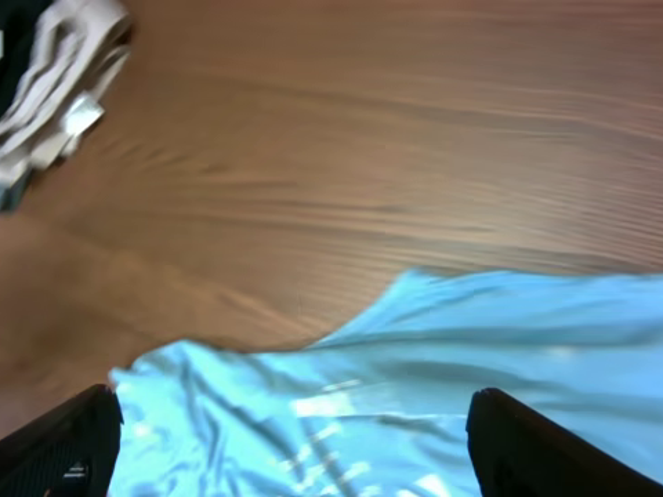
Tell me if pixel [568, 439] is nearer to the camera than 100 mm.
Yep
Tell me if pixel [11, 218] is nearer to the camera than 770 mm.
Yep
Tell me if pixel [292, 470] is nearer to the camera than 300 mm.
Nope
